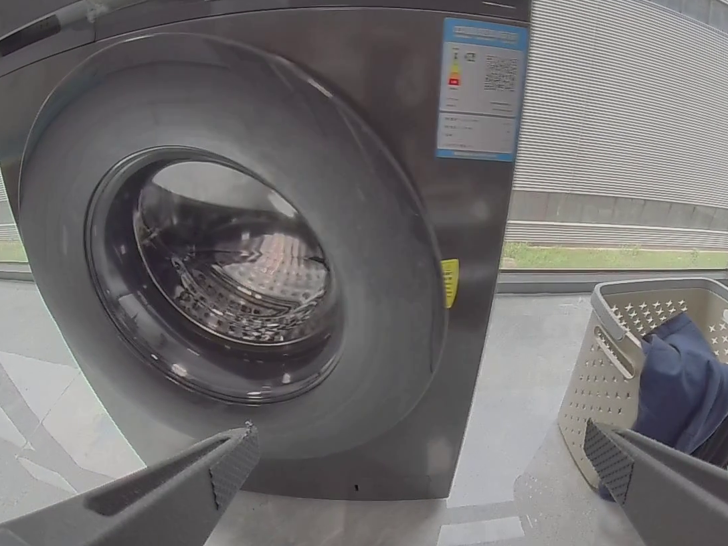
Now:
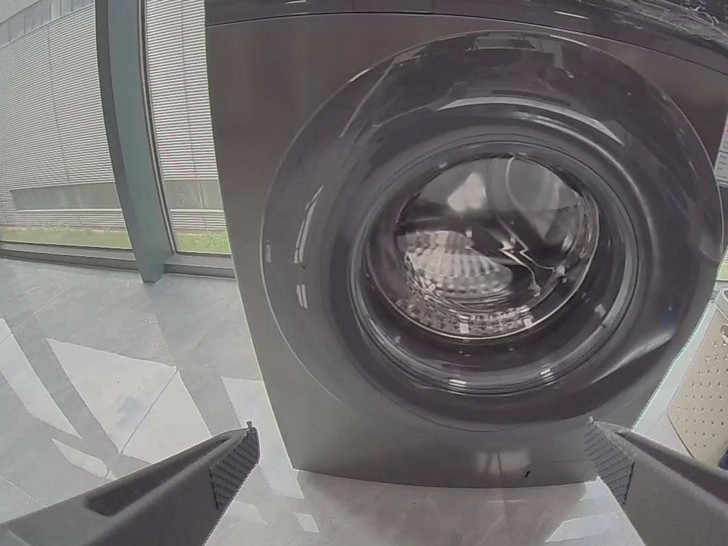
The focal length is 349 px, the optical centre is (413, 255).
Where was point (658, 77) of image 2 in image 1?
[319, 39]
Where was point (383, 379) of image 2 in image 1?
[154, 382]
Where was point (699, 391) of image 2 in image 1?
[582, 400]
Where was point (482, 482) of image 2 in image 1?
[319, 492]
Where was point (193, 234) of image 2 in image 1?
hidden
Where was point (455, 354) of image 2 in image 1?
[229, 360]
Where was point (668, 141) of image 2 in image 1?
[306, 113]
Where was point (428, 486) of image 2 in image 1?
[270, 493]
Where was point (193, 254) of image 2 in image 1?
hidden
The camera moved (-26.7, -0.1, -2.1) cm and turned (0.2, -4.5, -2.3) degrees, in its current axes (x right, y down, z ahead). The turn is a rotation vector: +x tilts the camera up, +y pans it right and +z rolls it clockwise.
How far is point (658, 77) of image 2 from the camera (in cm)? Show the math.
In image 1: (319, 39)
Lens distortion: too large to triangulate
Estimated depth ≈ 25.5 cm
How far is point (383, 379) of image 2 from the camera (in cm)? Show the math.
In image 1: (154, 382)
Lens distortion: too large to triangulate
Estimated depth ≈ 40.6 cm
